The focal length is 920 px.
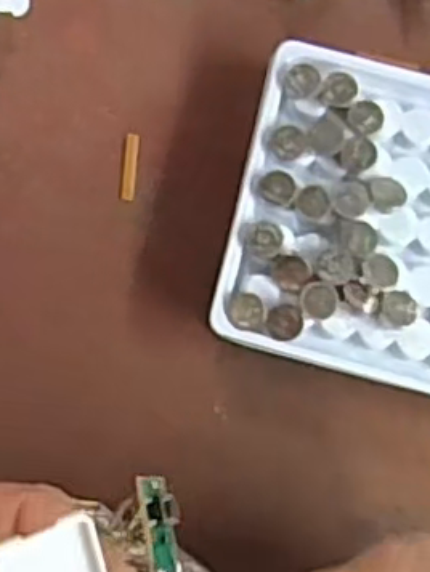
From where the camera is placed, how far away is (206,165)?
303 mm

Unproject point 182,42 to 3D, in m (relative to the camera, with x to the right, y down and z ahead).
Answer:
(-0.011, -0.082, 0.305)

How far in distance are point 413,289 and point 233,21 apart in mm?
107

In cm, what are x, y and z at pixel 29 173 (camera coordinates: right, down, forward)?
(-6.0, -3.6, 29.5)

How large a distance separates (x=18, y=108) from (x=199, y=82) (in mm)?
61

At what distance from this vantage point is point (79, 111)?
0.300m

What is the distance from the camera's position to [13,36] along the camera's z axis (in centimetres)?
30.1

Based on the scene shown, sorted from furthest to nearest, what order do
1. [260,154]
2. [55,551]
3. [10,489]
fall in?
[260,154]
[10,489]
[55,551]

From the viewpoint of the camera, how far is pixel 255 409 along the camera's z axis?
0.977 feet

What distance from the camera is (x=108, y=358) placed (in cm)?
29.3

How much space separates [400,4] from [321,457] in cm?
15.5

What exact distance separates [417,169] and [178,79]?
8.3cm

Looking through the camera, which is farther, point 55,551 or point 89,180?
point 89,180

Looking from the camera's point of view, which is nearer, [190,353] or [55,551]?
[55,551]

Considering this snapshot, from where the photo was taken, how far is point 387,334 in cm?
28.3

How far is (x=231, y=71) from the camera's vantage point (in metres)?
0.306

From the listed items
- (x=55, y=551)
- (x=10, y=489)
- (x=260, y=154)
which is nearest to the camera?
(x=55, y=551)

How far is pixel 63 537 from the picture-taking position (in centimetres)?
17.9

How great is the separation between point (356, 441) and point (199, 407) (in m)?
0.050

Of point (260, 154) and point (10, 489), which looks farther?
point (260, 154)

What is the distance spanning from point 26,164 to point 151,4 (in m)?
0.070

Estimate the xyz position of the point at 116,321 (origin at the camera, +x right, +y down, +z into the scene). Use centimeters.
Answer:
(-3.1, 1.1, 29.5)

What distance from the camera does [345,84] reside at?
0.284 metres
